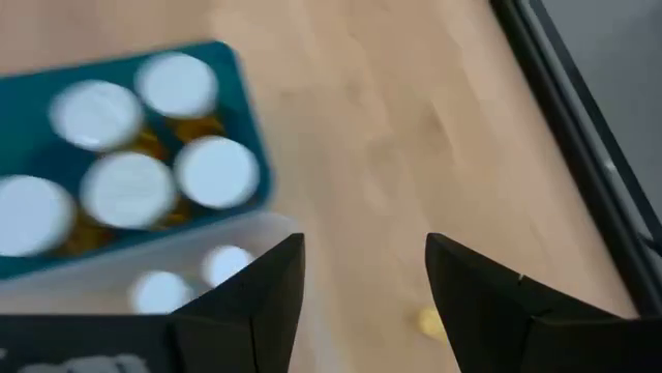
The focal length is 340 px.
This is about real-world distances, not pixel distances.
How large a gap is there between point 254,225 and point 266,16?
0.21 m

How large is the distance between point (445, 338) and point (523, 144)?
7.79 inches

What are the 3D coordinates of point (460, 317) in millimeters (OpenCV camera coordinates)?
(32, 32, 82)

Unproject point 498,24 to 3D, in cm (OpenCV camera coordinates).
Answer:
(18.2, -17.9, 36.4)

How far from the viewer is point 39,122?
24.1cm

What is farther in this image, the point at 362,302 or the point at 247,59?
the point at 247,59

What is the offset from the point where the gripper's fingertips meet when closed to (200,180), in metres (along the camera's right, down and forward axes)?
(-0.091, -0.023, 0.093)

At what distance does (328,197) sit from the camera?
0.28 m

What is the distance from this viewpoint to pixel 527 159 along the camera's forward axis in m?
0.32

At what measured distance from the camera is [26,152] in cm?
25.3

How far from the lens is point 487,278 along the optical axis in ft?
0.24

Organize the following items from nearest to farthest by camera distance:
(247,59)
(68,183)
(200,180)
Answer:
(200,180) < (68,183) < (247,59)

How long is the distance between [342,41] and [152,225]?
24.2 cm

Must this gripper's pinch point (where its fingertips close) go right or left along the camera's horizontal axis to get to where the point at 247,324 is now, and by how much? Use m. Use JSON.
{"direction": "left", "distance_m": 0.025}

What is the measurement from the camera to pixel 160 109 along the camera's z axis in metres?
0.21

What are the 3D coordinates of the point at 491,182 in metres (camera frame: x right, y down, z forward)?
(0.147, -0.004, 0.308)

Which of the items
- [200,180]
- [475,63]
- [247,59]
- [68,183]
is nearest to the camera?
[200,180]

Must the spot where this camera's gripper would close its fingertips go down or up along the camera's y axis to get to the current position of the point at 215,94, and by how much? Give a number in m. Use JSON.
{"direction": "up", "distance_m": 0.082}

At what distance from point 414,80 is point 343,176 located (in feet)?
0.41

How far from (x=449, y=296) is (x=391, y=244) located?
192mm

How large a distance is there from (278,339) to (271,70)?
277 mm

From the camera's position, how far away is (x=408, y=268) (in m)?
0.27

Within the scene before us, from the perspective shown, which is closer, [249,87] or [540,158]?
[249,87]

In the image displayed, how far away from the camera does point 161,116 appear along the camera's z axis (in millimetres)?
224

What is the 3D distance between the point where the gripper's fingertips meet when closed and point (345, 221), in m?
0.17

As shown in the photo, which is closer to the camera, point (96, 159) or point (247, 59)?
point (96, 159)

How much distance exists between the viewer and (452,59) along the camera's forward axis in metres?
0.34
